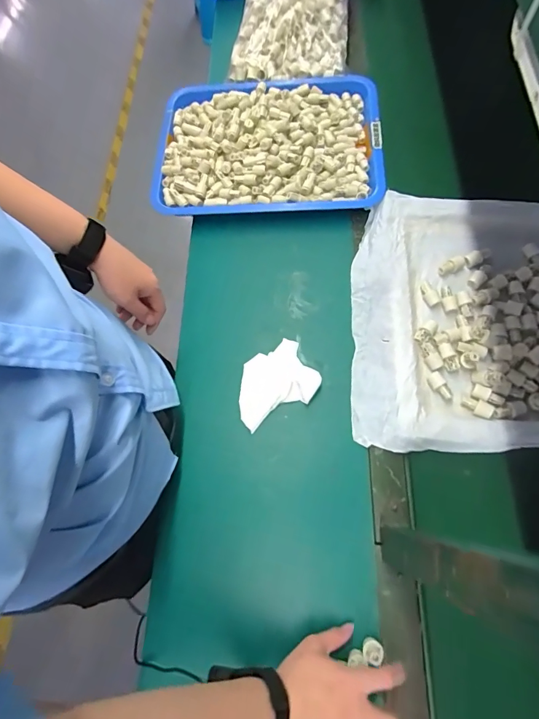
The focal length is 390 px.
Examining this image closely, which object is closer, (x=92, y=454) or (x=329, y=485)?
(x=92, y=454)

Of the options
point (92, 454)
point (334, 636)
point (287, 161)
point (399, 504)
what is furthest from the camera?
point (287, 161)

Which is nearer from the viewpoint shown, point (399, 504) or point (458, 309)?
point (399, 504)

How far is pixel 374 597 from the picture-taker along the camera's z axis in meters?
0.522

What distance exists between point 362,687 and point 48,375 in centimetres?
45.4

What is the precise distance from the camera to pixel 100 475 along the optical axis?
33.7cm

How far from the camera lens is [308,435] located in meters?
0.600

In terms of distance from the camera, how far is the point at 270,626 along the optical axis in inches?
21.49

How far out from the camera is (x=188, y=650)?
0.535 meters

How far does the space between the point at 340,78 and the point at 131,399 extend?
806 mm

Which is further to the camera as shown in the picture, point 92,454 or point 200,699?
point 200,699

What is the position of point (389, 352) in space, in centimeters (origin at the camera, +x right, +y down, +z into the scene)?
(19.0, -1.2, 61.6)

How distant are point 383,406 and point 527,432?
19.8 centimetres

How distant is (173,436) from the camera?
1.756 feet

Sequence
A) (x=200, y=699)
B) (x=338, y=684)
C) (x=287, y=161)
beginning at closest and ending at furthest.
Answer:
(x=200, y=699)
(x=338, y=684)
(x=287, y=161)

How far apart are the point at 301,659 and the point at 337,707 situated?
2.10 inches

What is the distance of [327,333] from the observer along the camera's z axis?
2.121 feet

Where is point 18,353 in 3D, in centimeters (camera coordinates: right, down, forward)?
(-15.4, -0.4, 23.9)

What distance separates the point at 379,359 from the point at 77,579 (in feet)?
1.591

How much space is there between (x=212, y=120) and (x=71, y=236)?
491mm

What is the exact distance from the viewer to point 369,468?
572mm

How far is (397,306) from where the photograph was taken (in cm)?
62.7

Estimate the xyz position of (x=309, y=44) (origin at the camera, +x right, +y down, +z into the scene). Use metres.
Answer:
(0.087, -0.675, 0.816)
